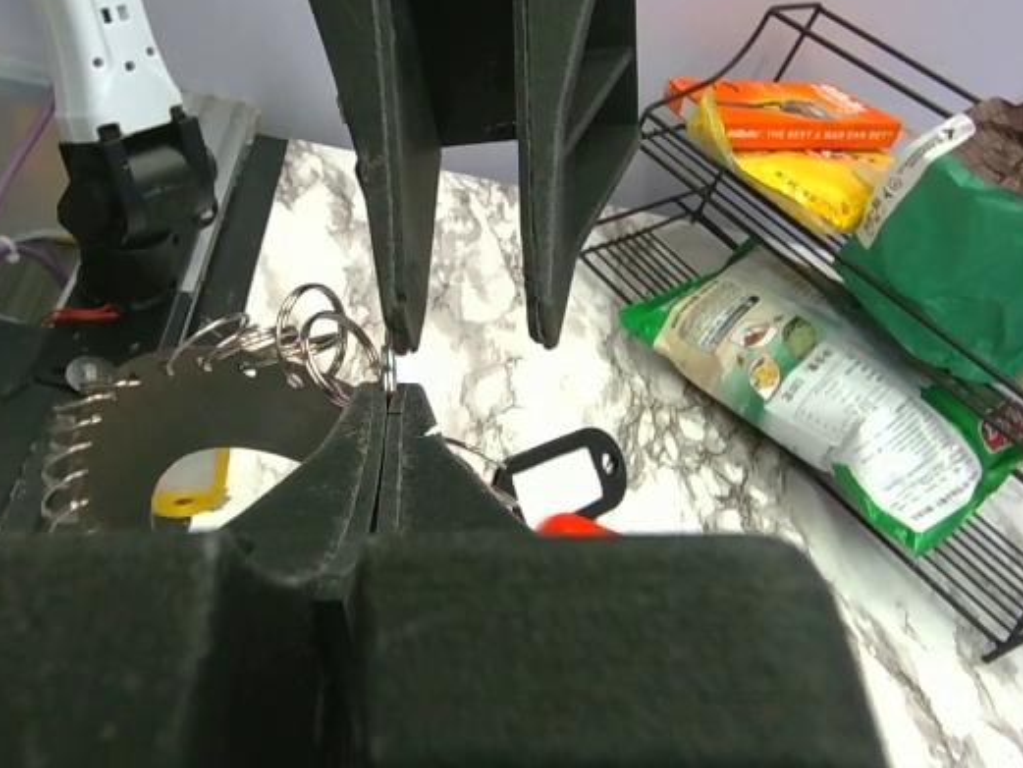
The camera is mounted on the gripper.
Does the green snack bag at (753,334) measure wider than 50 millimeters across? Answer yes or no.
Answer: Yes
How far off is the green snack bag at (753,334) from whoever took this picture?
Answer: Close to 0.575 meters.
